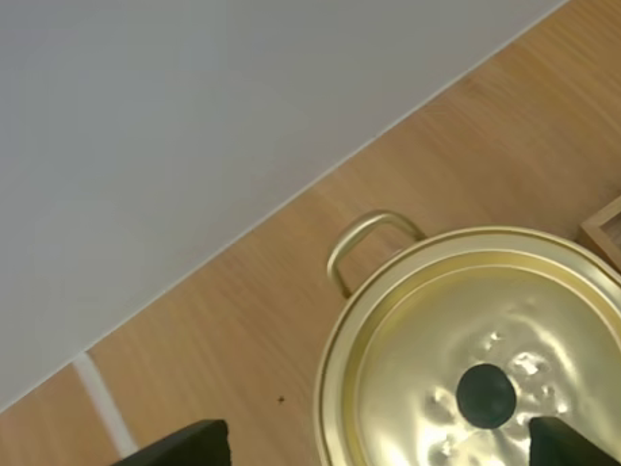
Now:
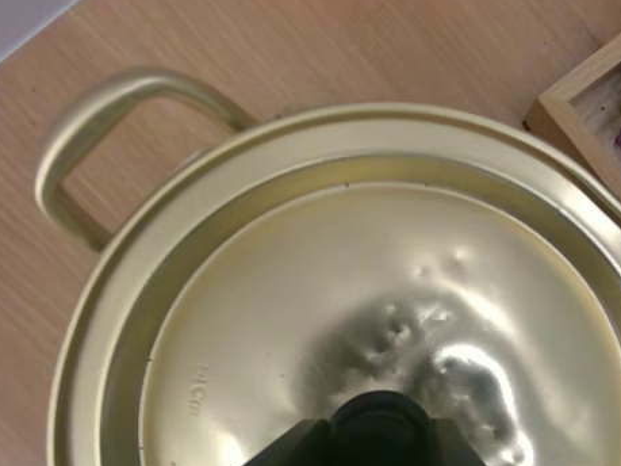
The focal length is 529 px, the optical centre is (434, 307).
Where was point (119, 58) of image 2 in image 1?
[337, 207]
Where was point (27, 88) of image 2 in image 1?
[286, 224]
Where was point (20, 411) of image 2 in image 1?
[258, 409]
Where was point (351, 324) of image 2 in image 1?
[470, 337]
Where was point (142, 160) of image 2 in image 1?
[344, 263]
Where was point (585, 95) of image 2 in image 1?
[612, 223]
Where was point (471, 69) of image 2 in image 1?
[542, 210]
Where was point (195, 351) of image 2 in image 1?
[387, 349]
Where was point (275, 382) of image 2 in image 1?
[428, 367]
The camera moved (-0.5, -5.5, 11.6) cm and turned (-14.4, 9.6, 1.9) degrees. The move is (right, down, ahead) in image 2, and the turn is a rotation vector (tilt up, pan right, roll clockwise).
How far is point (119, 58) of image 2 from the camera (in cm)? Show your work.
In image 1: (337, 207)
Lens distortion: small
Corrected for the turn = (337, 207) rotated by (14.4, -9.6, -1.9) degrees = (222, 55)
Parallax in x = 222 − 119 = 103 px
Pixels from centre = 222 − 434 = -212 px
Depth = (focal length × move right − pixels from centre × move ahead) ÷ parallax = (529 × (-0.5) − (-212) × 11.6) ÷ 103 = (-264.5 − (-2459.2)) ÷ 103 = 2194.7 ÷ 103 = 21.3 cm
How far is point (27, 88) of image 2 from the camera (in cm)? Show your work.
In image 1: (286, 224)
Lens distortion: small
Corrected for the turn = (286, 224) rotated by (14.4, -9.6, -1.9) degrees = (163, 75)
Parallax in x = 163 − 27 = 136 px
Pixels from centre = 163 − 434 = -271 px
Depth = (focal length × move right − pixels from centre × move ahead) ÷ parallax = (529 × (-0.5) − (-271) × 11.6) ÷ 136 = (-264.5 − (-3143.6)) ÷ 136 = 2879.1 ÷ 136 = 21.2 cm
